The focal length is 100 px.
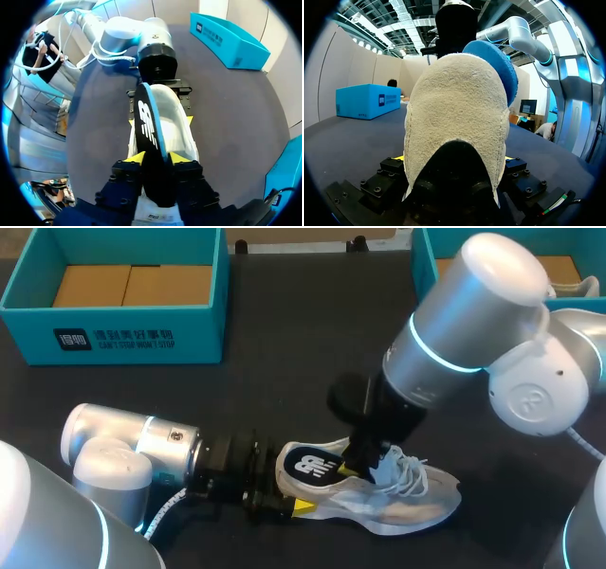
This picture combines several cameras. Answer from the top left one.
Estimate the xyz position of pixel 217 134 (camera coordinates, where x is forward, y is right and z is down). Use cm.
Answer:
(20.0, 14.0, 4.5)

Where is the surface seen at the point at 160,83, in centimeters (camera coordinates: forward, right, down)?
(18.8, 0.6, -6.4)

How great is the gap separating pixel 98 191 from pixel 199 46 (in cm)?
62.7

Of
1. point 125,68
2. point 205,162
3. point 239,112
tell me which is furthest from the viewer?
point 125,68

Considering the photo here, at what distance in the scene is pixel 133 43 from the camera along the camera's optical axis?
23.1 cm

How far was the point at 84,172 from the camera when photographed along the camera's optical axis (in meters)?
0.194

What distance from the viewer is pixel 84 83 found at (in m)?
0.331

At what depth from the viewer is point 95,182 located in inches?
7.18

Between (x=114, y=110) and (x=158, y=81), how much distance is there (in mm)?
149

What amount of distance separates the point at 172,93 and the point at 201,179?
10.1 centimetres

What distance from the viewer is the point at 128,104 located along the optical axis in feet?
0.844

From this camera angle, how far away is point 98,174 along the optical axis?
192 mm

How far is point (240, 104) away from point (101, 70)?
523 mm

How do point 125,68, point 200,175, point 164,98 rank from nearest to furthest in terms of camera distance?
point 200,175
point 164,98
point 125,68

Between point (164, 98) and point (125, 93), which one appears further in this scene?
point (125, 93)

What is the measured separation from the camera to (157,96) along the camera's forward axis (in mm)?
125

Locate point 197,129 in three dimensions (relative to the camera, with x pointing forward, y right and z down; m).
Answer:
(0.212, 0.091, 0.030)

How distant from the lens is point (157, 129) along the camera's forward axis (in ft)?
0.317

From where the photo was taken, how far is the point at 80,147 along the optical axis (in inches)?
8.80

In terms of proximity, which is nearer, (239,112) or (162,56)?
(162,56)

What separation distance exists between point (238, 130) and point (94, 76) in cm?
53.6

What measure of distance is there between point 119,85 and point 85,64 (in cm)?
35.3

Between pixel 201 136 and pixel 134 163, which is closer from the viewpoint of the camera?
pixel 134 163
